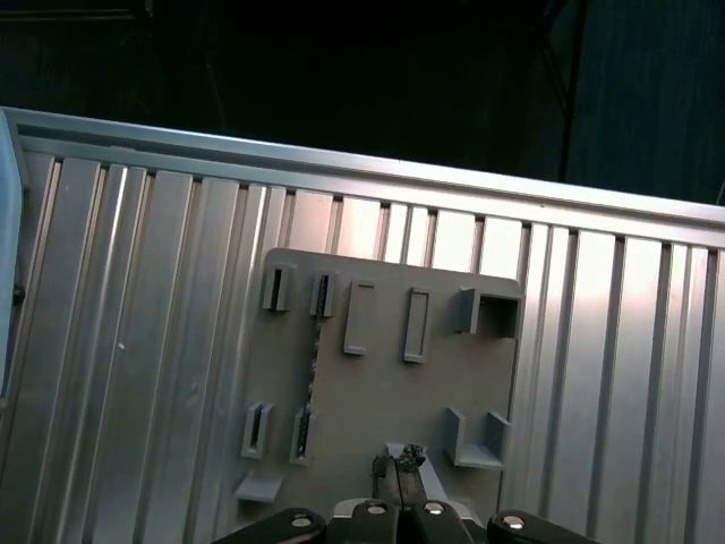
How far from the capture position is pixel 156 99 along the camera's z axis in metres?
1.194

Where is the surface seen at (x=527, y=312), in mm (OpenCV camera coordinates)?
(136, 28, 367)

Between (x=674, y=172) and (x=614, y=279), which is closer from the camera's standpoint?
(x=614, y=279)

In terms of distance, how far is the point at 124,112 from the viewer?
3.905 feet

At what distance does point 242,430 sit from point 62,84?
127.5 cm

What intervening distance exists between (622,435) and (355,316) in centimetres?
23.7

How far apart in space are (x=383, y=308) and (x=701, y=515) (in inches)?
11.91

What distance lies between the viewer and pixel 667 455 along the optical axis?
0.359m

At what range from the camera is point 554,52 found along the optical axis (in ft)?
3.794

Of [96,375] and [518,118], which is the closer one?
[96,375]

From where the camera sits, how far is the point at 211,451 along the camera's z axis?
357 millimetres

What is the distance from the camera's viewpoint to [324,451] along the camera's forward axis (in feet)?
1.156

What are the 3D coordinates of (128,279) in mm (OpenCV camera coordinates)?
(-191, 1, 367)

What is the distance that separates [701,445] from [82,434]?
0.500m

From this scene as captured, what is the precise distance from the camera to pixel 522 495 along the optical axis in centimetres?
35.7

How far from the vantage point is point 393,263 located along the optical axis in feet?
1.192

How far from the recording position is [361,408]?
354mm

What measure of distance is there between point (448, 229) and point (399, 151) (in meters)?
0.867

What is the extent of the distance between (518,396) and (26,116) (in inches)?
18.43

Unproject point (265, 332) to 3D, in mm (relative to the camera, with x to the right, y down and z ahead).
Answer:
(-76, 44, 359)

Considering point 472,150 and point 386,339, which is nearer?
point 386,339
